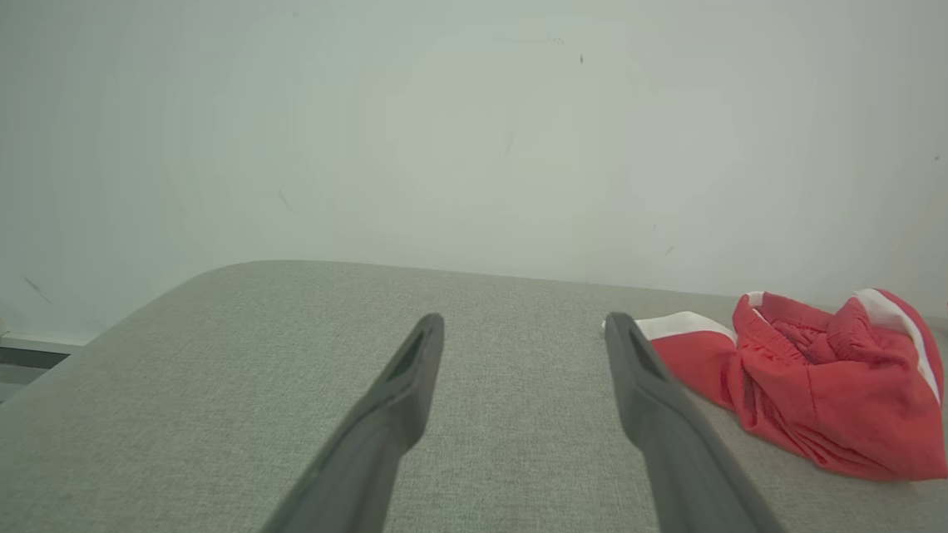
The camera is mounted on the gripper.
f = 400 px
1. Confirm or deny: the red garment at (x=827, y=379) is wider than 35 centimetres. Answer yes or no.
No
